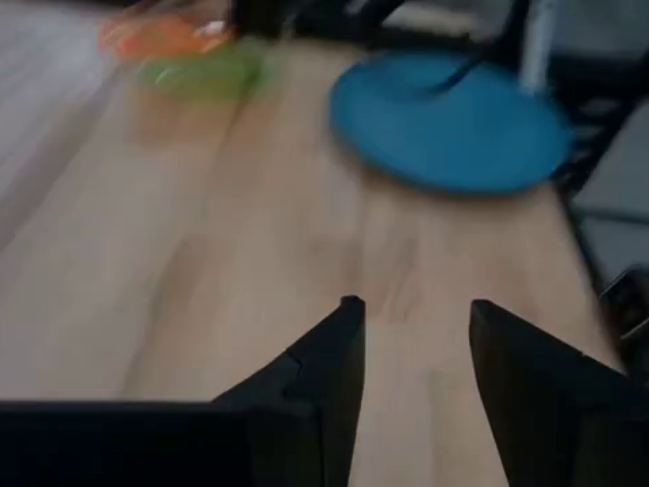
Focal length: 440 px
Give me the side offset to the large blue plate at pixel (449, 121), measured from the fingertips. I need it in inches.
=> right by 2.4 inches
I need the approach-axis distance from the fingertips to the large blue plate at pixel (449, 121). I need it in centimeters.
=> 42.4 centimeters
